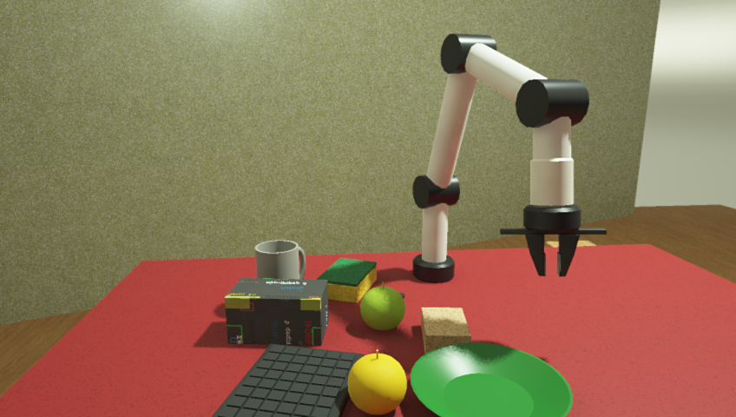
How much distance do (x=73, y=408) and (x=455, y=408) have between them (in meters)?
0.424

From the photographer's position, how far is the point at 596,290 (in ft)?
2.853

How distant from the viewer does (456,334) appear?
0.651 metres

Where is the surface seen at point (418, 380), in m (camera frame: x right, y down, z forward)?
(0.058, 0.198, 0.564)

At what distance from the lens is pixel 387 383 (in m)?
0.514

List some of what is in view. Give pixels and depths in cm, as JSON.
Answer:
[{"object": "sponge", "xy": [349, 279], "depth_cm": 82.7}, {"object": "plate", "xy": [489, 382], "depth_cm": 58.9}, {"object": "box", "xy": [277, 312], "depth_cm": 67.3}]

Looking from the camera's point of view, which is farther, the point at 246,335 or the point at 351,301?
the point at 351,301

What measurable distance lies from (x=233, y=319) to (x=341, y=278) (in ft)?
0.687

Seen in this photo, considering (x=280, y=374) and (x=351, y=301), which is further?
(x=351, y=301)

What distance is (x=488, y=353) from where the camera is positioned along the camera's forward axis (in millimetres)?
628

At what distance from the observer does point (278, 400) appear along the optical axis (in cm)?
53.6

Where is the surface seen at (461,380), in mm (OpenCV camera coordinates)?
(112, 207, 592)

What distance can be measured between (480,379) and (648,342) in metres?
0.274

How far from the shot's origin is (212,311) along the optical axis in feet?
2.592

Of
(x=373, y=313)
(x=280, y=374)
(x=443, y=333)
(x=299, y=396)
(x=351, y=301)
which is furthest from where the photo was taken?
(x=351, y=301)

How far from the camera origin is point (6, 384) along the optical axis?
87.54 inches

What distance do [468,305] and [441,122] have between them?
305 mm

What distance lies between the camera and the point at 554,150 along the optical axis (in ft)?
2.003
